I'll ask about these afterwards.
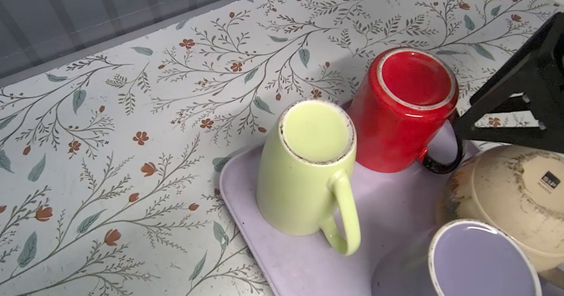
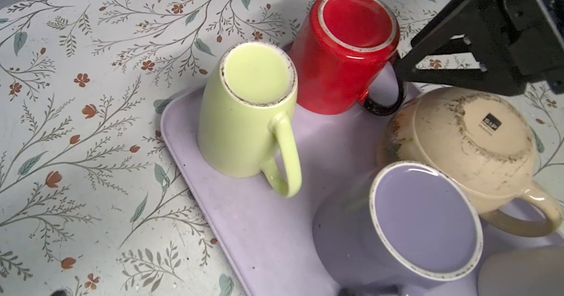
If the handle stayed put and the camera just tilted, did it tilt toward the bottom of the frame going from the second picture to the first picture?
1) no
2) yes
1
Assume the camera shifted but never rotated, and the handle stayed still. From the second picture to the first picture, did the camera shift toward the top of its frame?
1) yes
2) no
1
